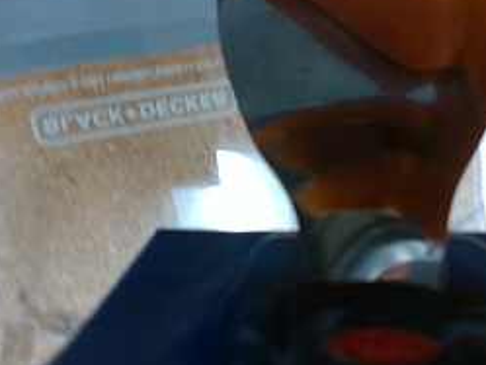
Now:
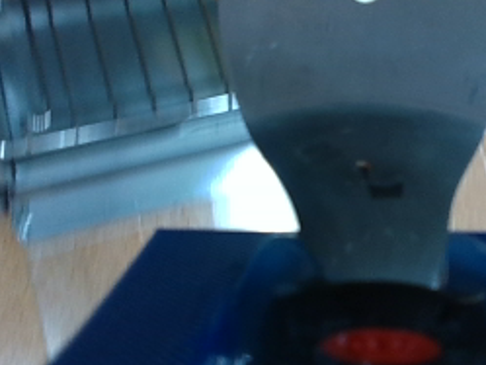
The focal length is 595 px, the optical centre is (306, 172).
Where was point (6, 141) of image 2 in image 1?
out of view
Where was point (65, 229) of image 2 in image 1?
out of view
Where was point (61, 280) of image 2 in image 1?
out of view
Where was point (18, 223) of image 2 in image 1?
out of view
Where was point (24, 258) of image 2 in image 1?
out of view
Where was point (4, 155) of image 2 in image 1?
out of view
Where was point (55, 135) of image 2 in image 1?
out of view
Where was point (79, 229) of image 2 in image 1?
out of view
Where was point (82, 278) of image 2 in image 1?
out of view
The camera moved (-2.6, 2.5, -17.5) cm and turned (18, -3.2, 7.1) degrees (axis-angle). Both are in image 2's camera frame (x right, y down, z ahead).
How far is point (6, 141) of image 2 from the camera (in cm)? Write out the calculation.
Same point in image 1: out of view, so can't triangulate
Depth ≈ 26.6 cm
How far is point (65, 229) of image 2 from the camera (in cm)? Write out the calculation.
Same point in image 1: out of view, so can't triangulate
Depth ≈ 32.5 cm
